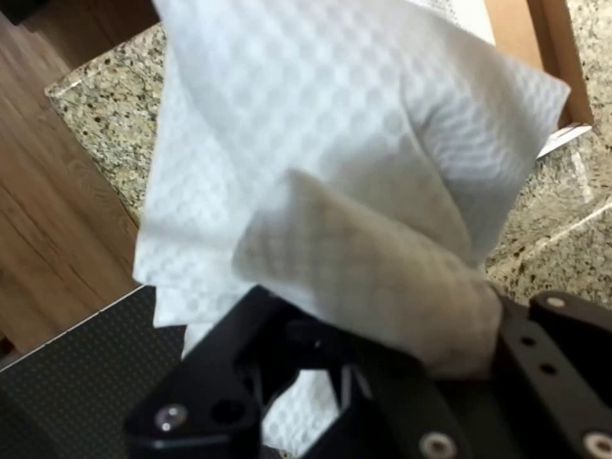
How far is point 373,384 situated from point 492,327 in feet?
0.110

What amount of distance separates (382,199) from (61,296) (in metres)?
1.488

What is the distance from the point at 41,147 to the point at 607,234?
1.315m

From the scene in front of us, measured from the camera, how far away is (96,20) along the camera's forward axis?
4.033ft

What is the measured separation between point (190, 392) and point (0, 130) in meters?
1.423

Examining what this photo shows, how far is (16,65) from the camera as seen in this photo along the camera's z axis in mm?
1220

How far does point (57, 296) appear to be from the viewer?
138.9 centimetres

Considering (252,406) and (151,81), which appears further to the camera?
(151,81)

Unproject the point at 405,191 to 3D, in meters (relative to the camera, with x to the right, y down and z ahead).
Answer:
(0.024, -0.009, 0.111)

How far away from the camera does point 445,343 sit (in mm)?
98

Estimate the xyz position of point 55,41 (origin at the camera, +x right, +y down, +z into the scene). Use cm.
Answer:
(-63.8, -47.9, 122.3)

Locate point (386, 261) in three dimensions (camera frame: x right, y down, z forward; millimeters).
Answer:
(17, 7, 98)

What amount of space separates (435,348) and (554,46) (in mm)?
695

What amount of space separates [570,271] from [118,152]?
1.981ft

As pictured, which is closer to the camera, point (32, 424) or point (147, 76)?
point (147, 76)

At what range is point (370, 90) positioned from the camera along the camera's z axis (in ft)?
0.350

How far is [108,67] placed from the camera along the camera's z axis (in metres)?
0.557

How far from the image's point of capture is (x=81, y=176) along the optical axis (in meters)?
1.317

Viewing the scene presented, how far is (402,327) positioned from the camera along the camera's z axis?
3.80 inches

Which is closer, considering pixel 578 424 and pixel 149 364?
pixel 578 424

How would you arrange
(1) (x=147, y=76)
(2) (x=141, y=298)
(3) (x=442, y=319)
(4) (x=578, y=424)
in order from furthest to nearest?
1. (2) (x=141, y=298)
2. (1) (x=147, y=76)
3. (3) (x=442, y=319)
4. (4) (x=578, y=424)

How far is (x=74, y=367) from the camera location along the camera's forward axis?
4.790 ft

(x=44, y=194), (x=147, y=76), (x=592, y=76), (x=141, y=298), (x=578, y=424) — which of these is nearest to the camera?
(x=578, y=424)
